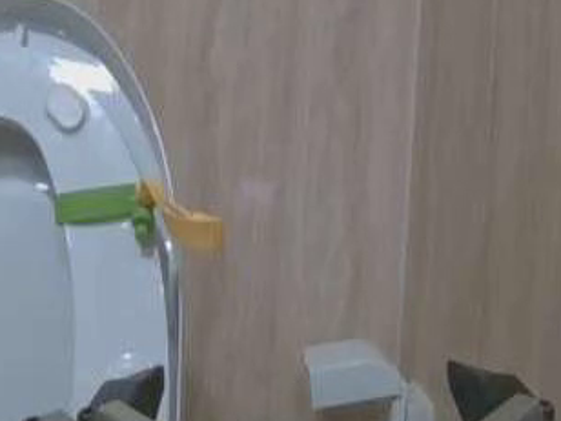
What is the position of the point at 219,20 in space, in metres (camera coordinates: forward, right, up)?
(0.825, -0.085, 0.198)

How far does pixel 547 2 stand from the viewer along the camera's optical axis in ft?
1.758

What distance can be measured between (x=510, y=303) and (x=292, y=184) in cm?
33.6

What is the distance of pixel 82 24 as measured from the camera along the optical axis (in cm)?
58.6

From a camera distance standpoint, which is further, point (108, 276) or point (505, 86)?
point (505, 86)

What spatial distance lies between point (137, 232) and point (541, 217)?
1.153 feet

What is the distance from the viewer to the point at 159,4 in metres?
0.821

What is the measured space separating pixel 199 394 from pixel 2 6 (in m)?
0.428

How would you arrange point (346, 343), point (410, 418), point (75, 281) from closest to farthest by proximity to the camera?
point (75, 281) < point (410, 418) < point (346, 343)

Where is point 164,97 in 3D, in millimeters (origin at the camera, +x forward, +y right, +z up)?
(815, -159, 117)

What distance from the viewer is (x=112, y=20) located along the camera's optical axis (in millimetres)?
817

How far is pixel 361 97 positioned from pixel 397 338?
0.831 feet

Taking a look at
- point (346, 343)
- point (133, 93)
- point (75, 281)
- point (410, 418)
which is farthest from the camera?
point (346, 343)

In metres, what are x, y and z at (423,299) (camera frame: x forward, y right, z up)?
(0.793, 0.191, -0.089)

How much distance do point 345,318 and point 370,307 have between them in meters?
0.036

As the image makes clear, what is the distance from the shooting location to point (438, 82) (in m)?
0.805

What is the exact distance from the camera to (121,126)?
0.545 meters

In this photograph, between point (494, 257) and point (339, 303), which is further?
point (339, 303)

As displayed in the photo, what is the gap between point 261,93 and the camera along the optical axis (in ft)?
2.694

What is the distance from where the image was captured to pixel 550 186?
1.665ft

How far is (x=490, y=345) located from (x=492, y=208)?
0.349 ft

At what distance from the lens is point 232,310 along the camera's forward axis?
2.617 ft

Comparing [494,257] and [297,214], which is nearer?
[494,257]
